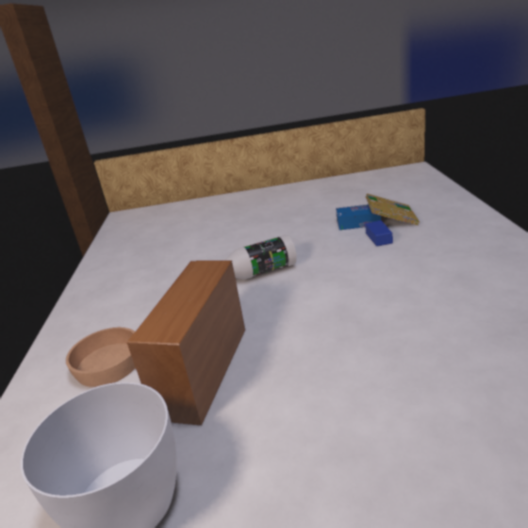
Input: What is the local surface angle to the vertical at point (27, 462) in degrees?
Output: 1
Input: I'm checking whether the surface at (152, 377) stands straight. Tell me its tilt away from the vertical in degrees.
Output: 0
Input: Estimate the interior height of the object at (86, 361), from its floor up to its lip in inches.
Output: 1
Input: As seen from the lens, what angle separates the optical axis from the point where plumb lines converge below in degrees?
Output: 62
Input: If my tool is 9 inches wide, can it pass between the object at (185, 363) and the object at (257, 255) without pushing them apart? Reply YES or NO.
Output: NO
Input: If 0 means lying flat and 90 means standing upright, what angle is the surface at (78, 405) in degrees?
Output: 89
